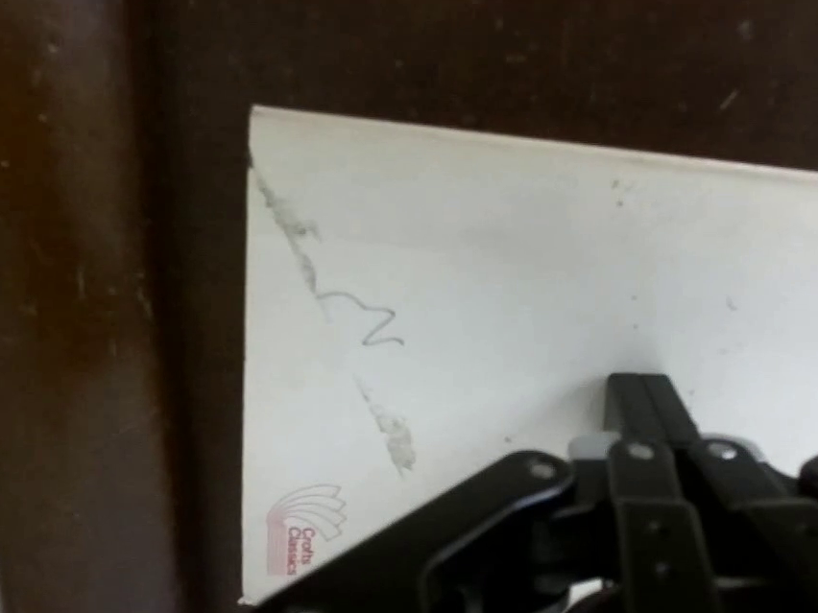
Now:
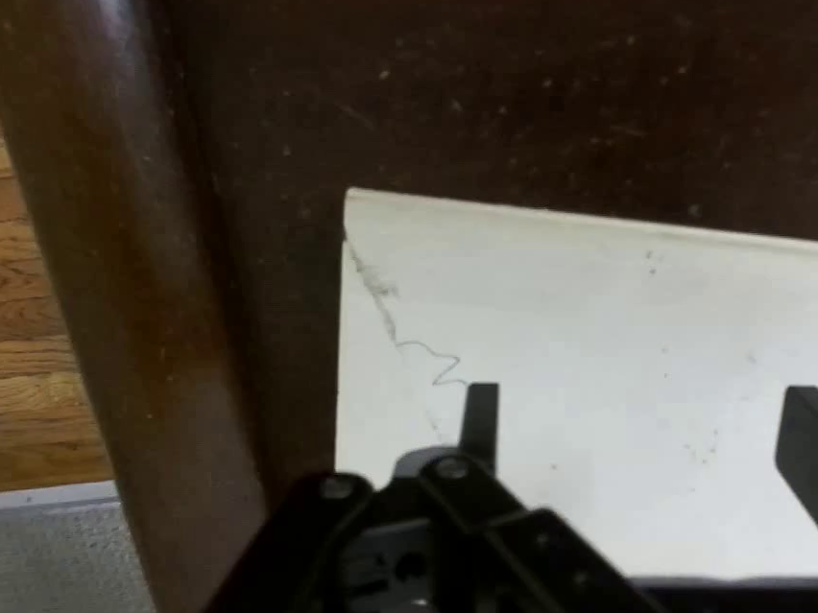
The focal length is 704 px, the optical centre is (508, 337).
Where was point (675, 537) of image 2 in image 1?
hidden
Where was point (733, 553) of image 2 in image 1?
hidden
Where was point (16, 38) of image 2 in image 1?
out of view
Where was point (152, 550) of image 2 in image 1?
out of view
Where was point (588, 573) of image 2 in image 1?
on the gripper
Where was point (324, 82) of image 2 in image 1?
out of view
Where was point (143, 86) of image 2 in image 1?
out of view
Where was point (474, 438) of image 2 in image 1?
on the gripper
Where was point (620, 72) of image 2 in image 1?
out of view
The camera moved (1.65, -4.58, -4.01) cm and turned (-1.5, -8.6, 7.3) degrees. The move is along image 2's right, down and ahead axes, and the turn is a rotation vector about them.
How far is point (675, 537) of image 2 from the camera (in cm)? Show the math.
Same point in image 1: hidden, so can't triangulate
Estimated depth ~ 21.3 cm
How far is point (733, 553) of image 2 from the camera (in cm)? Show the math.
Same point in image 1: hidden, so can't triangulate
Estimated depth ~ 21.3 cm
